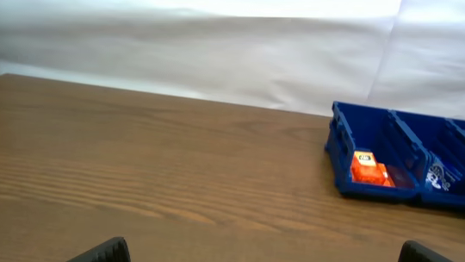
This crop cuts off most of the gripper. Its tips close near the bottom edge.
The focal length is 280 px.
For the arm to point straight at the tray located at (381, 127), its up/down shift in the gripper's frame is 4 inches down.
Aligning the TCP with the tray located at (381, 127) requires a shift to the right.
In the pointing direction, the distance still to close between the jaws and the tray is 15 inches.
